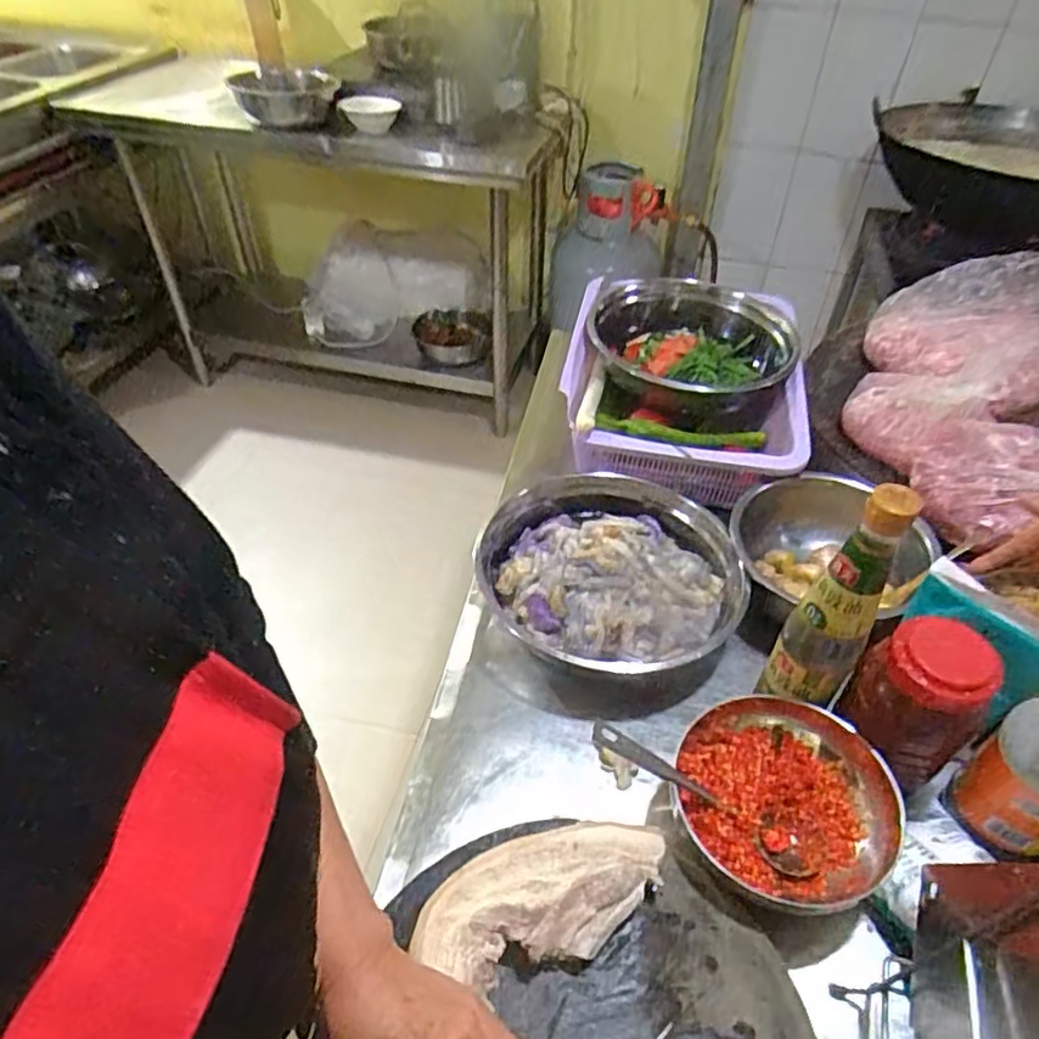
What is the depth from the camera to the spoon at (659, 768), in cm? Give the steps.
Edge pixels: (594, 724), (814, 875)
True size across the view ≈ 20.2 cm
Size in pixels = √((814 − 594)² + (875 − 724)²) = 267 px
Focal length ≈ 700 px
Depth = focal length × true size ÷ size in pixels = 700 × 20.2 ÷ 267 = 53.0 cm
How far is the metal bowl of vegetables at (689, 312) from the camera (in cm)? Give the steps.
Edge pixels: (589, 331), (799, 342)
True size across the view ≈ 27.6 cm
Size in pixels = √((799 − 589)² + (342 − 331)²) = 210 px
Depth = focal length × true size ÷ size in pixels = 700 × 27.6 ÷ 210 = 92.0 cm
